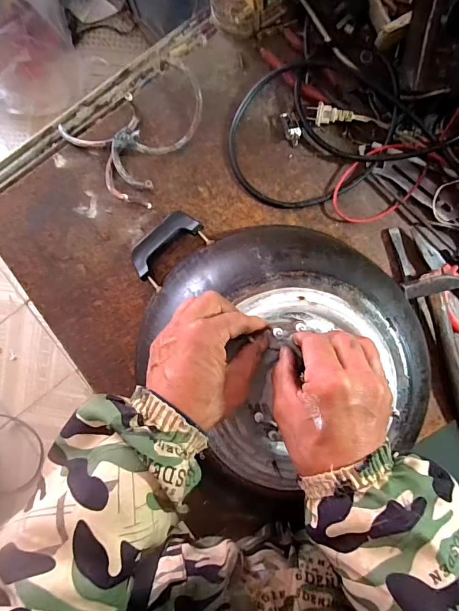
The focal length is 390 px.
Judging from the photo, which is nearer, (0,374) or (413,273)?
(413,273)

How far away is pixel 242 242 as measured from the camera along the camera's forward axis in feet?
1.396

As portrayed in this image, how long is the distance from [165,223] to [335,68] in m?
0.292

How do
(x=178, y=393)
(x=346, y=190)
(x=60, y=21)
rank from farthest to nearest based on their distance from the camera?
(x=60, y=21) > (x=346, y=190) > (x=178, y=393)

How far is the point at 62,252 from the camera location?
509mm

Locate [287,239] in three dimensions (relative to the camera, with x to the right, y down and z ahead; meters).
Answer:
(0.062, -0.071, 0.420)

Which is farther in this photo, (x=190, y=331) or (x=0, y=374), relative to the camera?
(x=0, y=374)

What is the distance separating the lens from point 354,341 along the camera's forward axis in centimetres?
31.1

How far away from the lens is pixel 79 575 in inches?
9.85

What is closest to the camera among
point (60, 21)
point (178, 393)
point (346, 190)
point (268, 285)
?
point (178, 393)

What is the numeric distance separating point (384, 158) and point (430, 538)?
42.6 centimetres

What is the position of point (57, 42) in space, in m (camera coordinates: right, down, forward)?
(-0.575, -0.880, 1.279)

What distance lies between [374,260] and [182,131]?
0.302m

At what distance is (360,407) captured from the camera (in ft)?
0.893

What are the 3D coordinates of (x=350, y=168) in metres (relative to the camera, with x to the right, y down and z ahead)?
(0.153, -0.173, 0.499)

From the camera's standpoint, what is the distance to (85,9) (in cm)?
129.0

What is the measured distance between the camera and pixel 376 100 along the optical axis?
49.7 centimetres

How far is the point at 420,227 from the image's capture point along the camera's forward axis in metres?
0.504

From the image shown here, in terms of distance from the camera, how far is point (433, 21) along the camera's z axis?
442mm

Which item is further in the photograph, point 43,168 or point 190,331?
point 43,168

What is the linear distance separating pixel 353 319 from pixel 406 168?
10.07 inches

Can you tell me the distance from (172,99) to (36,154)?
0.662ft

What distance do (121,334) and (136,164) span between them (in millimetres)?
227
